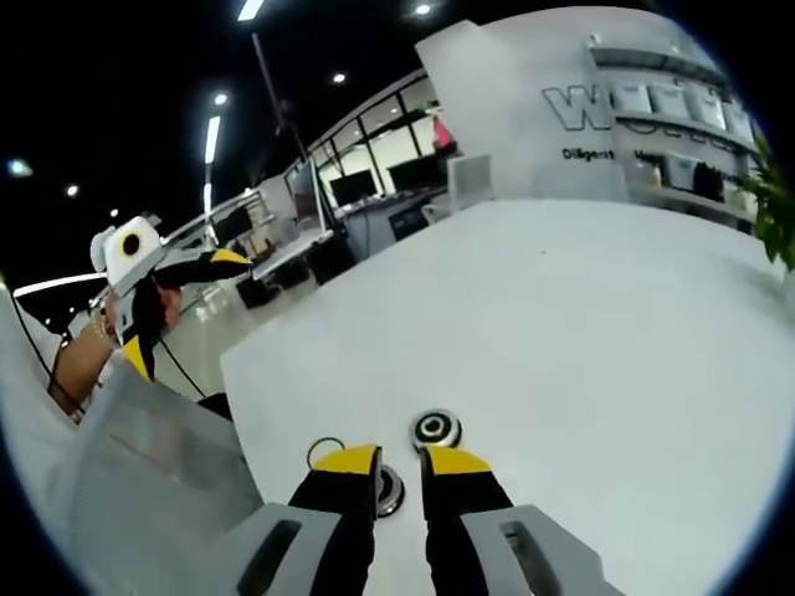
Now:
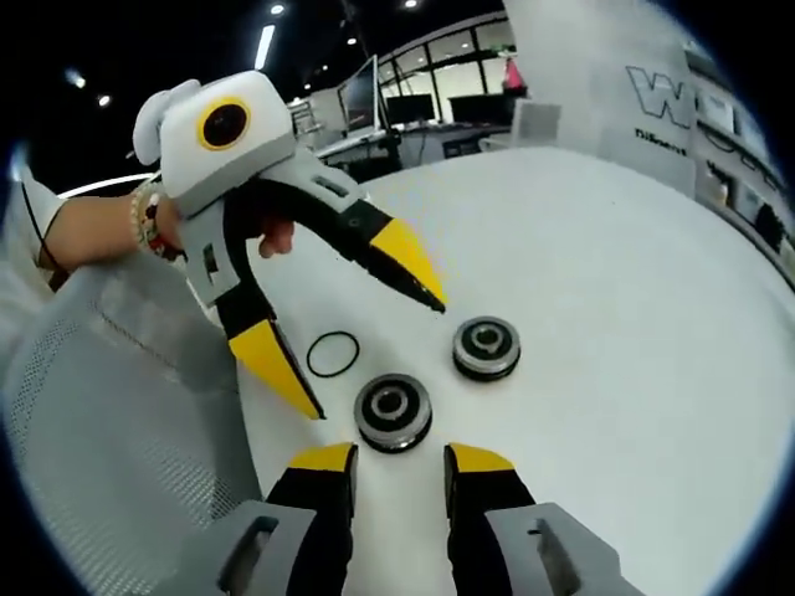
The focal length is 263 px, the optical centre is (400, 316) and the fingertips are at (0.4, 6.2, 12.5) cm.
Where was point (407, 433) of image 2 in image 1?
[387, 502]
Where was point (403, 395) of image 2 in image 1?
[380, 478]
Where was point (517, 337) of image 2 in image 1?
[455, 420]
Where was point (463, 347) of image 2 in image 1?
[417, 437]
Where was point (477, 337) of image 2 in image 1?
[425, 428]
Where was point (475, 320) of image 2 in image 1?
[423, 414]
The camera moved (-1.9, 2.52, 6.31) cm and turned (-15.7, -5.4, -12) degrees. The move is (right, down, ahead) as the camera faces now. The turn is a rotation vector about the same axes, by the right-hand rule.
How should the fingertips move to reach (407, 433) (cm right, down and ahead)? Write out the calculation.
Match in image 1: (387, 502)
Lens distortion: too large to triangulate
Depth by eye ≈ 12.0 cm
Right of the camera ≈ 0.3 cm
Down from the camera ≈ 5.7 cm
Offset = (right, down, depth) - fingertips = (0.3, 5.7, 12.0) - (0.4, 6.2, 12.5) = (-0.1, -0.5, -0.5) cm
Between the fingers? yes
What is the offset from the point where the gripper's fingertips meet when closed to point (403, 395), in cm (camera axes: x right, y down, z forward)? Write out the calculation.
Match in image 1: (380, 478)
Lens distortion: too large to triangulate
Depth by eye ≈ 13.2 cm
Right of the camera = (x - centre x) × depth / focal length = (403 - 400) × 13.2 / 263 = 0.2 cm
Down from the camera = (y - centre y) × depth / focal length = (395 - 316) × 13.2 / 263 = 4.0 cm
Offset = (right, down, depth) - fingertips = (0.2, 4.0, 13.2) - (0.4, 6.2, 12.5) = (-0.2, -2.2, 0.7) cm
Between the fingers? no
